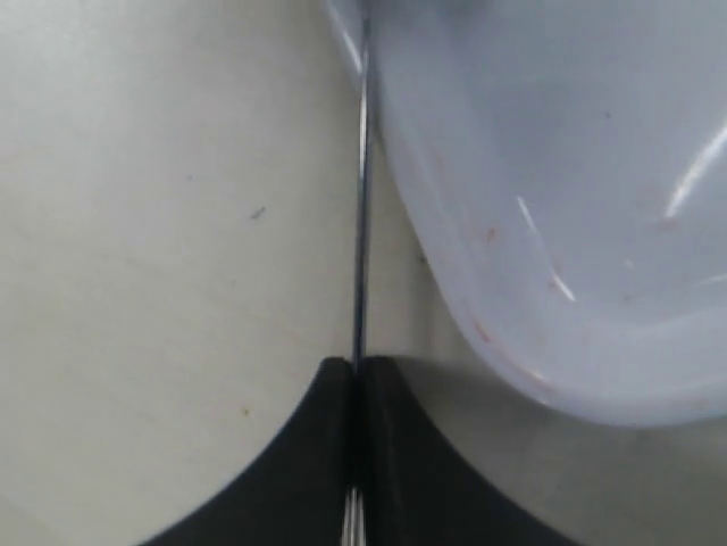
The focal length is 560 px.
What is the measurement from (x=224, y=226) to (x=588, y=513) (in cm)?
9.5

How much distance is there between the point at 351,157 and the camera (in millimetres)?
110

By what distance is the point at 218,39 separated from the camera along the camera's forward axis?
0.11 meters

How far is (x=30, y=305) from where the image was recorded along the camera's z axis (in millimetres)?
143

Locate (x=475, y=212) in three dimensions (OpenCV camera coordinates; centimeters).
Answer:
(2.1, -0.7, 10.2)

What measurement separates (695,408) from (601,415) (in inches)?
0.57

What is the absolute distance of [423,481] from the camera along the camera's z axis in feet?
0.24

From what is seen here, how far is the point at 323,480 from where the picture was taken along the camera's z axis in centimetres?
7.3

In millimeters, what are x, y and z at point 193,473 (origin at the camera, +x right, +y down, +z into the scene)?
(-41, 55, 140)

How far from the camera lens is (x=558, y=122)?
9.7 cm

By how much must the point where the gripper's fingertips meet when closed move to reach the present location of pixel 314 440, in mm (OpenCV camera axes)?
(-6, -4, -37)

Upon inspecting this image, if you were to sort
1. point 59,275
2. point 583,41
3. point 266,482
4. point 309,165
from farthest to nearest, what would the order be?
point 59,275 > point 309,165 > point 583,41 > point 266,482

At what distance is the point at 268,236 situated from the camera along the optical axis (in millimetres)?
119

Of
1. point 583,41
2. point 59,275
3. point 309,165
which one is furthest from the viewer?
point 59,275

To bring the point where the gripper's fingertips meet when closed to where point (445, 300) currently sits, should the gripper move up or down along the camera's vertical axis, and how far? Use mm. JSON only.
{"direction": "up", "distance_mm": 23}

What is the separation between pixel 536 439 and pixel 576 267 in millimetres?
36

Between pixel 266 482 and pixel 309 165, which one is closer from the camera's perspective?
pixel 266 482

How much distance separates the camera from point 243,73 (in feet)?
0.37

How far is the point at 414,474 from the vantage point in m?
0.07

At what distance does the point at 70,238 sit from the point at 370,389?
8.3 centimetres

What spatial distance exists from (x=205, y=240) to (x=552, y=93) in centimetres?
7.7

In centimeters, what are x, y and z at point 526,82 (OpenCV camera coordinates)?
(2.8, -2.9, 9.7)

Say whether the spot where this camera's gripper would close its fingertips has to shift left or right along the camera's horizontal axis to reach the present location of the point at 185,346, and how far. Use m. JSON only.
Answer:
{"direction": "left", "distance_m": 0.041}

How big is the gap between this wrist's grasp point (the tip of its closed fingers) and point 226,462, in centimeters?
4.1

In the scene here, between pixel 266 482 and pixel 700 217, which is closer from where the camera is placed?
pixel 266 482

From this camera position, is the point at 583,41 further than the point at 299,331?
No
